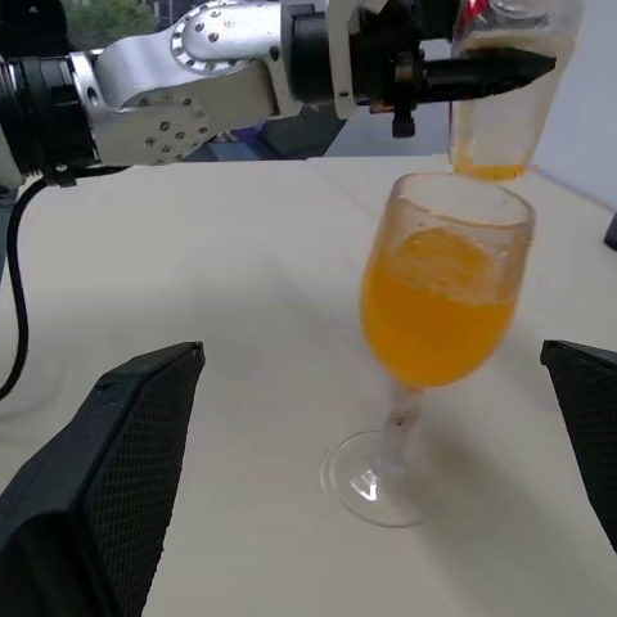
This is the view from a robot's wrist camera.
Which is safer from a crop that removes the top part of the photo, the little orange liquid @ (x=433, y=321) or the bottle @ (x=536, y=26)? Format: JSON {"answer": "the little orange liquid"}
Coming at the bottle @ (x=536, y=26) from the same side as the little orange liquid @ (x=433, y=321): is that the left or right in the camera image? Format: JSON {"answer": "left"}
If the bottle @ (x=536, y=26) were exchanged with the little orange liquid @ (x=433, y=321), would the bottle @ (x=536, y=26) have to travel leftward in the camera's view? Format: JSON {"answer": "yes"}
